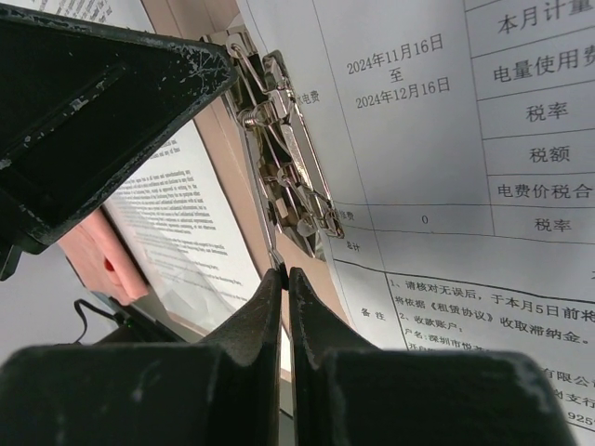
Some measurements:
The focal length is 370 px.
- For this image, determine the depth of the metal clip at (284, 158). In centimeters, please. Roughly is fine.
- 13 centimeters
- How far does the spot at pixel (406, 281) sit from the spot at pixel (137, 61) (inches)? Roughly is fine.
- 5 inches
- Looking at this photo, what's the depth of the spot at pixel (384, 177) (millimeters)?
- 113 millimeters
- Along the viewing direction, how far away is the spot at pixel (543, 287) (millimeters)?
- 97 millimeters
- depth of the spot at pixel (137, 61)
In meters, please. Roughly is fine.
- 0.11 meters
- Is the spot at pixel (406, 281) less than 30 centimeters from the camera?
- yes
